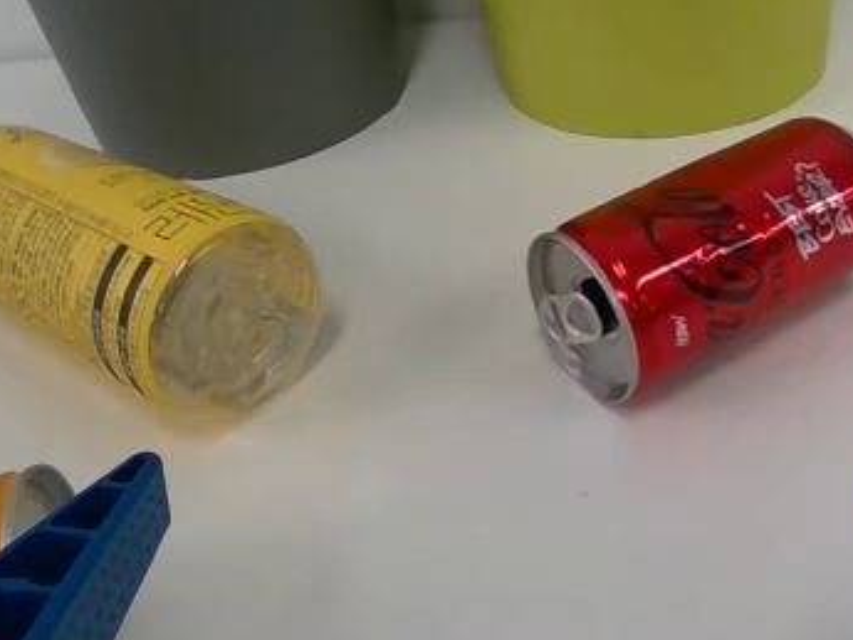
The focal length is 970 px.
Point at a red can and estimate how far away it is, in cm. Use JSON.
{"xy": [629, 295], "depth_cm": 25.3}
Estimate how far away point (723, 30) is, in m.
0.395
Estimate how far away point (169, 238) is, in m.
0.266
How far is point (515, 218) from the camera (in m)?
0.378
